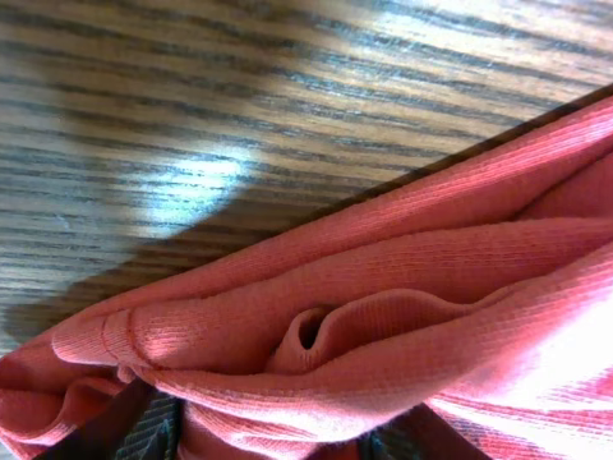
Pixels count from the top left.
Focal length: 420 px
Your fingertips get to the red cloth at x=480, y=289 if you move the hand four centimetres to the right, three centimetres up and one centimetre back.
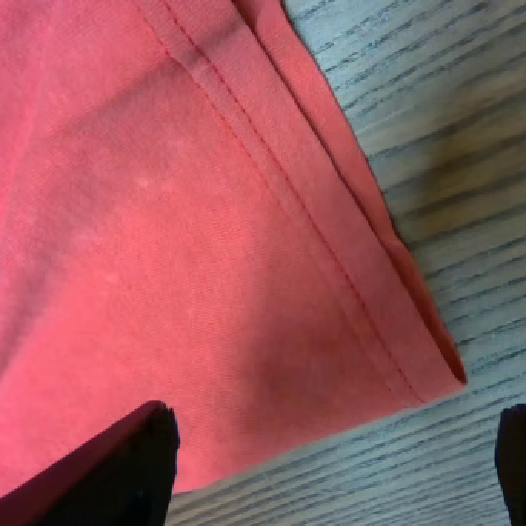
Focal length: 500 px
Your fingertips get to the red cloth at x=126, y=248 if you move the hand six centimetres to the left, one centimetre up and six centimetres forward.
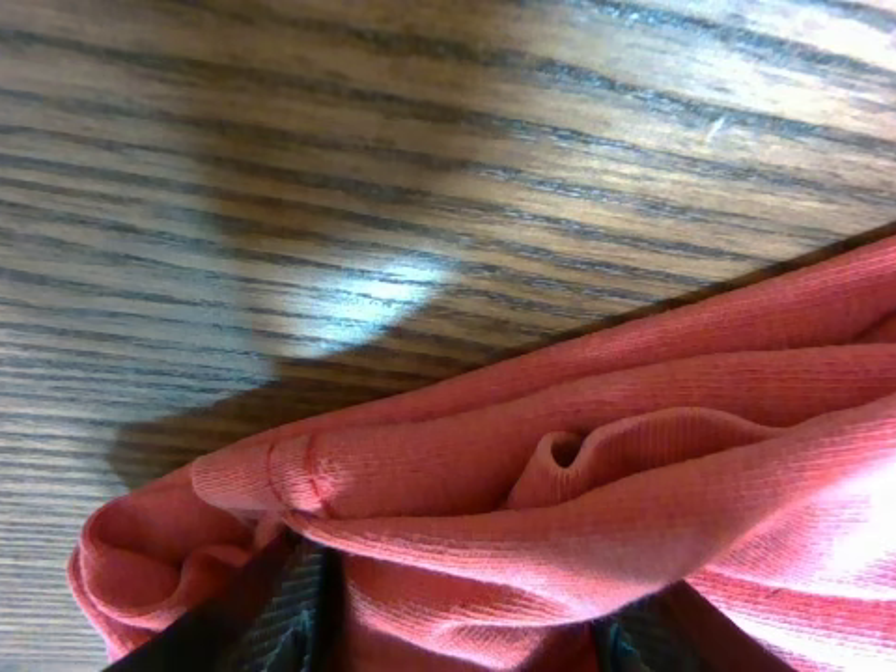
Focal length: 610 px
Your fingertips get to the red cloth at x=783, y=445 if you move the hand three centimetres to the right, three centimetres up and two centimetres back.
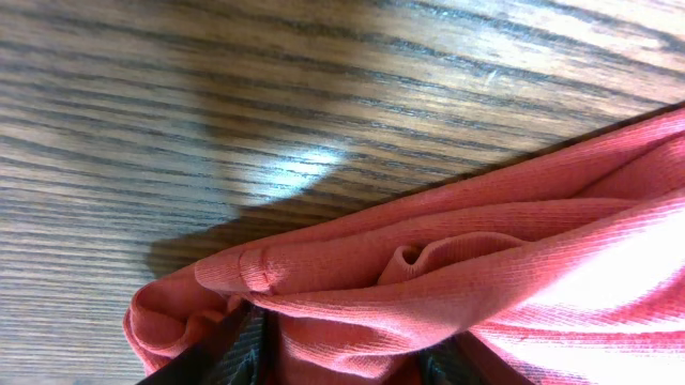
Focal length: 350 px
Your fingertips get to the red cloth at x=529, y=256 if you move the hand three centimetres to the right, three centimetres up and two centimetres back.
